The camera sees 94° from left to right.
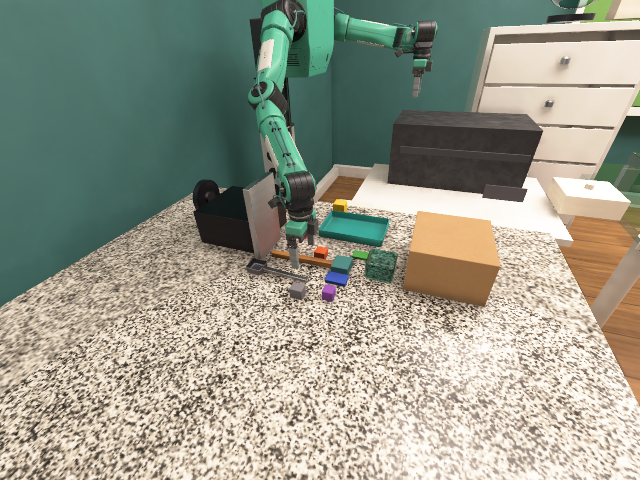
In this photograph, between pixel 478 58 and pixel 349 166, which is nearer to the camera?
pixel 478 58

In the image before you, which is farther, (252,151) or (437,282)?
(252,151)

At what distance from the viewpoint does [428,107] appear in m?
2.97

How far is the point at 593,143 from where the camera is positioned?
4.764 ft

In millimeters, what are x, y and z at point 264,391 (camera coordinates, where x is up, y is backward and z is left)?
(-295, -577, 108)

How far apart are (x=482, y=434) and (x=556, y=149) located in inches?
62.57

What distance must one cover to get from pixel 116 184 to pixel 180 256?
1.568ft

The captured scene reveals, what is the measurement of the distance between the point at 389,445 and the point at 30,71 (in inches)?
51.89

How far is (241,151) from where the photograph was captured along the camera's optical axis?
6.160 feet

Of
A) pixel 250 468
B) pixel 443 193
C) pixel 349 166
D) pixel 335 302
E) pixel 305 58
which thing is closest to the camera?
pixel 250 468

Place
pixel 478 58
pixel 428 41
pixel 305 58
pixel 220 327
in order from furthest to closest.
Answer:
pixel 478 58 > pixel 305 58 > pixel 428 41 > pixel 220 327

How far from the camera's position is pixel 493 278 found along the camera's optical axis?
690mm

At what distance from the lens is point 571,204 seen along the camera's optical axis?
1163 mm

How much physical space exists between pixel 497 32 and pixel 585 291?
63.18 inches

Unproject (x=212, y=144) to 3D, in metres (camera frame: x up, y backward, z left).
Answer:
(0.522, -1.620, 0.587)

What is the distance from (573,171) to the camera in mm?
1541

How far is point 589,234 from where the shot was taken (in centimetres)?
237.9

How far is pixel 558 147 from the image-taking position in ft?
4.95

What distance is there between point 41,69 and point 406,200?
4.483ft

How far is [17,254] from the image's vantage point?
90.4cm

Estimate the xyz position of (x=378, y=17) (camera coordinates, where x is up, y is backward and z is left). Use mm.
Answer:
(2044, -2725, -537)

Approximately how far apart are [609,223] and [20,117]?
3.71 meters

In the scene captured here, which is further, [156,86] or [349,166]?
[349,166]
